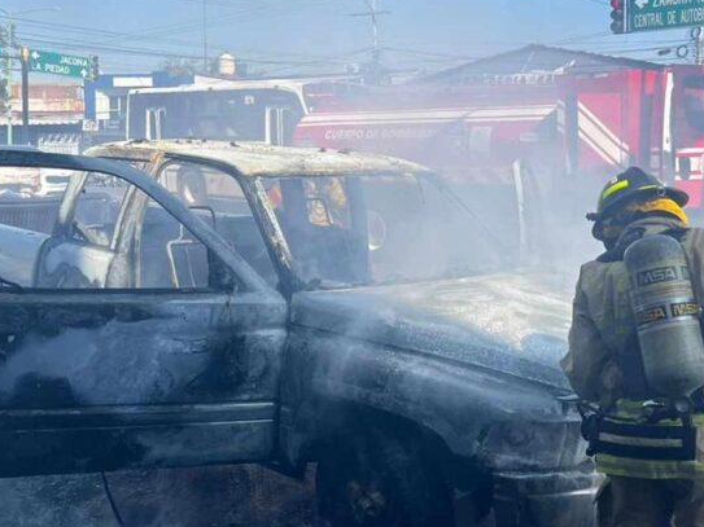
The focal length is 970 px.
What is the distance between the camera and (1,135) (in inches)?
1887

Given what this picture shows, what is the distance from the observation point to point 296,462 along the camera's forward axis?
12.7 feet

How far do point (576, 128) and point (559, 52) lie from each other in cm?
574

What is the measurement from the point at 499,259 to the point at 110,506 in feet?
7.26

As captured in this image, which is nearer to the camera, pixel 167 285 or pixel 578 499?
pixel 578 499

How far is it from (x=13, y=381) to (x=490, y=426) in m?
1.86

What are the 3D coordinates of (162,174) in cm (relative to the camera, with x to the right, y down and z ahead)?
(-91, -43, 480)

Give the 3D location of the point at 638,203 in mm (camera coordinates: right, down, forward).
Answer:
(871, -182, 2899)

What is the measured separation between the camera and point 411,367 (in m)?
3.45

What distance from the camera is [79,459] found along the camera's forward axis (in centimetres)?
388

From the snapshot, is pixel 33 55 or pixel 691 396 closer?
pixel 691 396

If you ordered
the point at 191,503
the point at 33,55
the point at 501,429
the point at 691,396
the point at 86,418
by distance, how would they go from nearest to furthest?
the point at 691,396 < the point at 501,429 < the point at 86,418 < the point at 191,503 < the point at 33,55

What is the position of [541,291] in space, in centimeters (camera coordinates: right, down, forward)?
(83, 13, 423)

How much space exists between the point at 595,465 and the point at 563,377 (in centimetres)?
33

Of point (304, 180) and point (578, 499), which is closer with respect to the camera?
point (578, 499)

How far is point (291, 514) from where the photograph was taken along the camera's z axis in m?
4.50

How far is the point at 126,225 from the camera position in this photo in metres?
4.72

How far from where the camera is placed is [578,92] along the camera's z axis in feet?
43.0

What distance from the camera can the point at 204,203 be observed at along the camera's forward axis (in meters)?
5.01

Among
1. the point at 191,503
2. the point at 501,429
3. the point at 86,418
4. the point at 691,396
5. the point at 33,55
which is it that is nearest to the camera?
the point at 691,396

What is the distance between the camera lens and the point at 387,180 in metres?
5.06

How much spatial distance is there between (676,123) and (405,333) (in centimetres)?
985

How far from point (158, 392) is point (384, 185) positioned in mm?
1775
